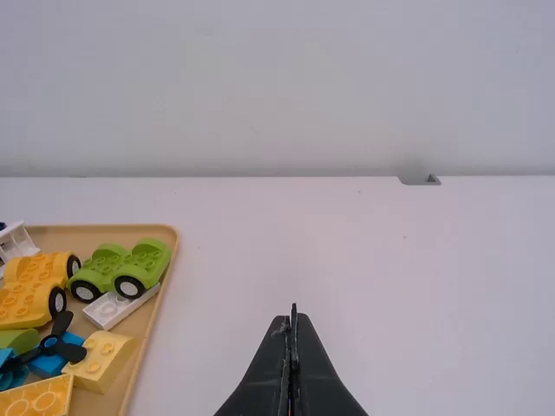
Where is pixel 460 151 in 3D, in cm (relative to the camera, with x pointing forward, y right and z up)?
(58.5, 30.4, 10.4)

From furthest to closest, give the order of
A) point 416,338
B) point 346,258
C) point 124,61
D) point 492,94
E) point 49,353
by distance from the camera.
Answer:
point 492,94 > point 124,61 > point 346,258 > point 416,338 > point 49,353

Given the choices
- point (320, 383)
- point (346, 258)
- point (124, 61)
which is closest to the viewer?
point (320, 383)

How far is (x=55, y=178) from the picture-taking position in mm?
546

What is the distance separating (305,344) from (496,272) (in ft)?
1.272

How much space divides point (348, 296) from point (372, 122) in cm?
31.6

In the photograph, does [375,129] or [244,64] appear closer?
[244,64]

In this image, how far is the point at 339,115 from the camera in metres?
0.539

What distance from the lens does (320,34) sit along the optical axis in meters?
0.471

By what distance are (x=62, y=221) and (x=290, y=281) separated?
1.045ft

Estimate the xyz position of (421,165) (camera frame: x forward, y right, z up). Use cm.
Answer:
(59.6, 24.2, 8.0)

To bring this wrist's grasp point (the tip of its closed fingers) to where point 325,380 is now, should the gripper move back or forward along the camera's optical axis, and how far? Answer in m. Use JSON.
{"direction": "back", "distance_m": 0.035}

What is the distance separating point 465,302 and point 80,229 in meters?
0.453

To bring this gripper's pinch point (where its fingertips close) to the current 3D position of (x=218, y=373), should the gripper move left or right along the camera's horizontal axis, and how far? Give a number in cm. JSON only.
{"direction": "left", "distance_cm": 5.5}

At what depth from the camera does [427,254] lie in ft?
1.326

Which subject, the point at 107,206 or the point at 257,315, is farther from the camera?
the point at 107,206

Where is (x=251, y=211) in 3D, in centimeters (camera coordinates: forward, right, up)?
(47.7, -4.6, 0.0)

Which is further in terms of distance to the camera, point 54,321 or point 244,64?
point 244,64

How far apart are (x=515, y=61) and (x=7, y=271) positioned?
0.704 meters

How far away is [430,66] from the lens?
0.503 meters

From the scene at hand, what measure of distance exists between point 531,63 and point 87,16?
2.093 ft

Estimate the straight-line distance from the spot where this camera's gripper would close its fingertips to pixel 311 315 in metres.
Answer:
0.242

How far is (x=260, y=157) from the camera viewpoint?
57.1 cm

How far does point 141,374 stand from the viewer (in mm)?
273

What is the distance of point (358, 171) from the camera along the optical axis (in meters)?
0.595

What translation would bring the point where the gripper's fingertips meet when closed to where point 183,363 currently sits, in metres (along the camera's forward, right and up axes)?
(0.187, -0.085, -0.093)

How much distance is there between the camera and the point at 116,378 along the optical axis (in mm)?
268
